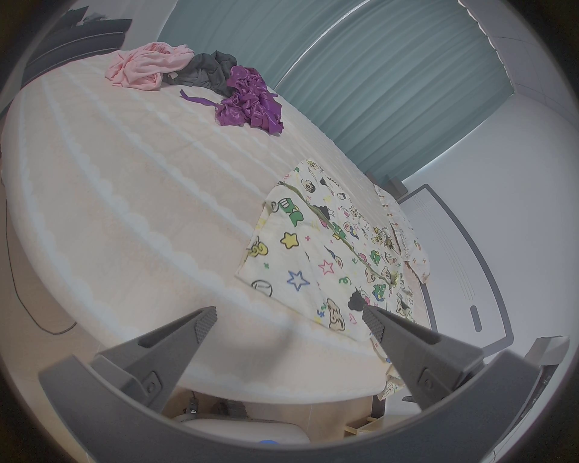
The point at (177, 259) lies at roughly 11.9 cm from the camera.
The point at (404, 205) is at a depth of 129.0 cm.
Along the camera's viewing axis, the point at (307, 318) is 17.3 cm out.
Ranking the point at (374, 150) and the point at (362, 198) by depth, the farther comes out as the point at (374, 150).
